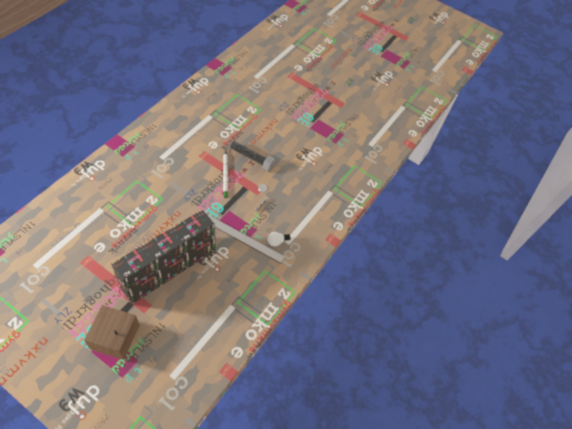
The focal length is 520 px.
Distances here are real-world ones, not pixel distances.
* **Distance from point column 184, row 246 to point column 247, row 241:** 15.3 cm
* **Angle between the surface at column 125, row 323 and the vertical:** 89 deg
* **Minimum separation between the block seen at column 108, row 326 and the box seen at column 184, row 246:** 3.1 cm
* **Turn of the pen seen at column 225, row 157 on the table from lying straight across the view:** 87 deg
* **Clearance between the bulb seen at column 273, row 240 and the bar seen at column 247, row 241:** 0.7 cm
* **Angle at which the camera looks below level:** 57 deg
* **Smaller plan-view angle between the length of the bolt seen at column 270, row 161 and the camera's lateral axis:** 30 deg
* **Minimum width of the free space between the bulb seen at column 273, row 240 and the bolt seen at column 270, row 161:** 15.4 cm
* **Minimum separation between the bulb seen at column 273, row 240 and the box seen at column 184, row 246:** 10.4 cm
